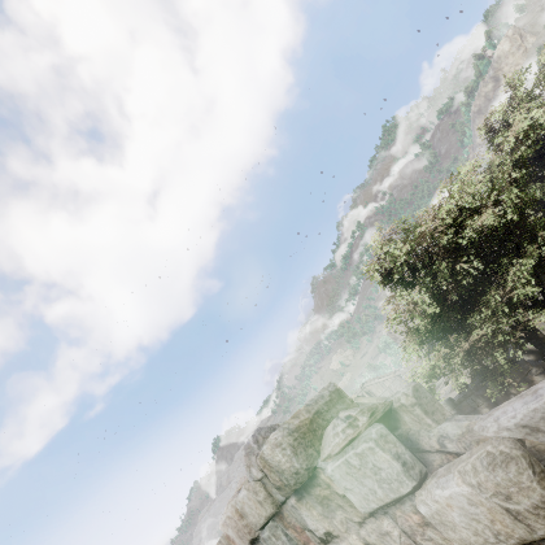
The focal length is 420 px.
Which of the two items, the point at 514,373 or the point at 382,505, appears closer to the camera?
the point at 382,505

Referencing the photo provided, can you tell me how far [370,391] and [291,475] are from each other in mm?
66182

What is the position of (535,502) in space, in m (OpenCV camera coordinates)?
(1.11, 0.97, 1.64)

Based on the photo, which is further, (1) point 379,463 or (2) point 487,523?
(1) point 379,463

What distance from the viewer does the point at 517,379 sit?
11.5 meters

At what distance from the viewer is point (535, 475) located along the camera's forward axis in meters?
1.68

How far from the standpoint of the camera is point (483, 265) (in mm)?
11459

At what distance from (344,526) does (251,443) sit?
107cm

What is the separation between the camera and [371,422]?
2486 mm

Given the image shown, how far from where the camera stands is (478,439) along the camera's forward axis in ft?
7.31

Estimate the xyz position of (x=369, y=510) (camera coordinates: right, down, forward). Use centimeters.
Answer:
(59, 144, 234)

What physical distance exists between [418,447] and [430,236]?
29.9 ft

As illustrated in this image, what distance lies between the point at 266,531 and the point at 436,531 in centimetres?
172

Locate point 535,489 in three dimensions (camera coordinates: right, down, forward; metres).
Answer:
(1.11, 0.92, 1.64)

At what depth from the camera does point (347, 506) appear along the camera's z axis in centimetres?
260

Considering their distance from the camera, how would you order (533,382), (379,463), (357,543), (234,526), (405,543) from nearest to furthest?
(379,463), (405,543), (357,543), (234,526), (533,382)

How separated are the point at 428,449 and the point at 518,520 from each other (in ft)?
2.15

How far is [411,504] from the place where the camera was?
7.17 feet

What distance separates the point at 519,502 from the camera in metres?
1.67

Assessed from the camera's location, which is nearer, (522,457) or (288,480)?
(522,457)

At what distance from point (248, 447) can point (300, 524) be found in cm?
75

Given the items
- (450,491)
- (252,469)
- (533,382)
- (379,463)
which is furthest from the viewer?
(533,382)

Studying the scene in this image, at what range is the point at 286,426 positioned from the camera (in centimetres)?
287
